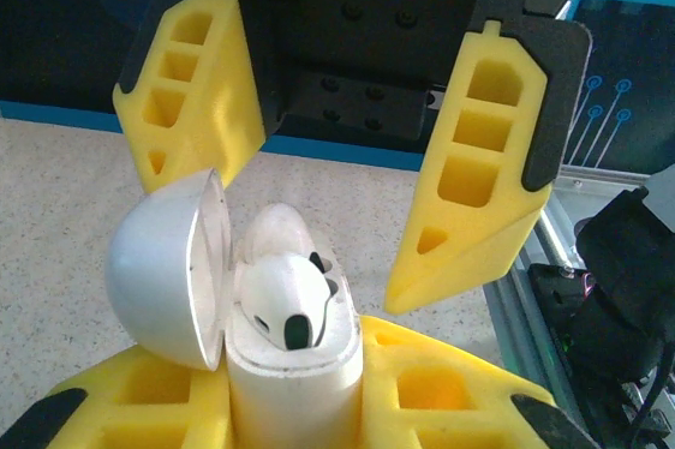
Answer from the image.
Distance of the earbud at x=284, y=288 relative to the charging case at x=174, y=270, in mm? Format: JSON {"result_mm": 15}
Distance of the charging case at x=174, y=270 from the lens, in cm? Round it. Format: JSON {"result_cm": 6}
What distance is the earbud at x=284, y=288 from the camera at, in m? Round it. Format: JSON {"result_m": 0.07}
